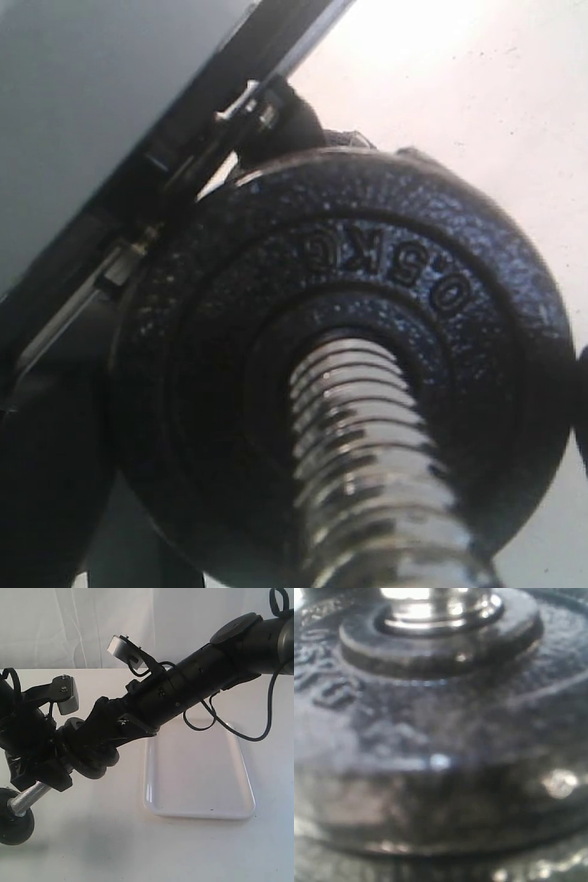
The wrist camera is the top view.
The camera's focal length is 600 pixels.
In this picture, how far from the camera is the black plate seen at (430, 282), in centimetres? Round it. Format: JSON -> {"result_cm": 10}
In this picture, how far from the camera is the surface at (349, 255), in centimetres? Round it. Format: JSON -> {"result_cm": 10}
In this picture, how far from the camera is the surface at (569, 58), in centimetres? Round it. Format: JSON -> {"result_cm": 31}
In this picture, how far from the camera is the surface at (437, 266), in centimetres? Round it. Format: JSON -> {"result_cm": 10}
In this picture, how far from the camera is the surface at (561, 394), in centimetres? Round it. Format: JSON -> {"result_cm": 10}
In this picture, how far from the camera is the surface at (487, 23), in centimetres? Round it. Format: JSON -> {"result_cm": 36}
